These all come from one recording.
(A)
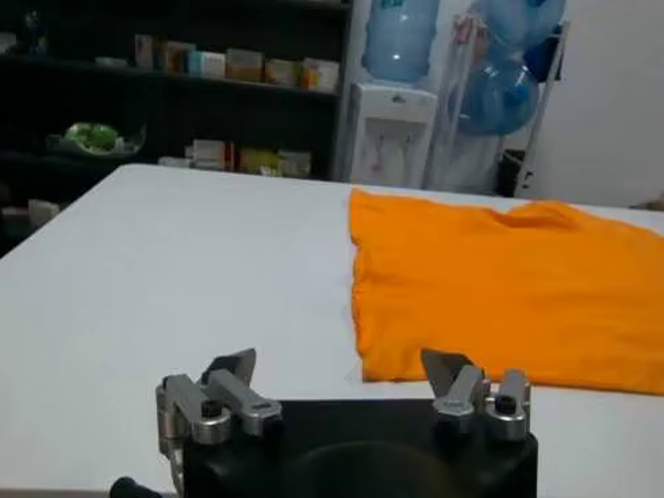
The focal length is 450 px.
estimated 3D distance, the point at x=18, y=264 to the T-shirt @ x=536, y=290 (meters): 0.541
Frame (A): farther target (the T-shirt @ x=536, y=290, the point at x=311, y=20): point at x=311, y=20
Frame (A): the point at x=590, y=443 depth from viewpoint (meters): 0.305
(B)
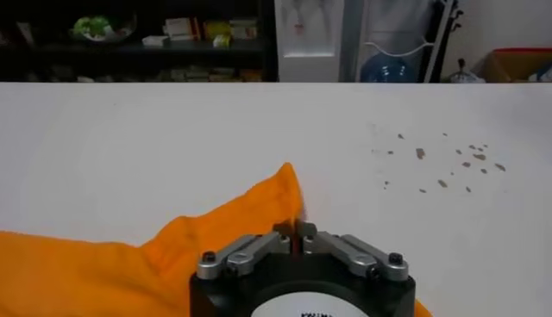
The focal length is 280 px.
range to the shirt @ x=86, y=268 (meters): 0.210
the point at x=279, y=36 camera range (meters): 1.308
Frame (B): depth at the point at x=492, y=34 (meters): 1.502
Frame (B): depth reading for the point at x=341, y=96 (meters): 0.377
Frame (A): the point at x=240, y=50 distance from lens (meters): 1.808
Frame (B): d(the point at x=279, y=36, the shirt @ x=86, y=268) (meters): 1.286
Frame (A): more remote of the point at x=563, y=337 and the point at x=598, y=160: point at x=598, y=160
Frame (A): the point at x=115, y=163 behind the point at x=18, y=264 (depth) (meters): 1.386
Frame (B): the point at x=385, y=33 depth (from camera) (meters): 1.560
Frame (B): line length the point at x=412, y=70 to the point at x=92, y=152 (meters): 1.478
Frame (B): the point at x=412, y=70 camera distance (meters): 1.417
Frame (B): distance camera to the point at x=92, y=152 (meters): 0.321
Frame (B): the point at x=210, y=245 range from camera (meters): 0.245
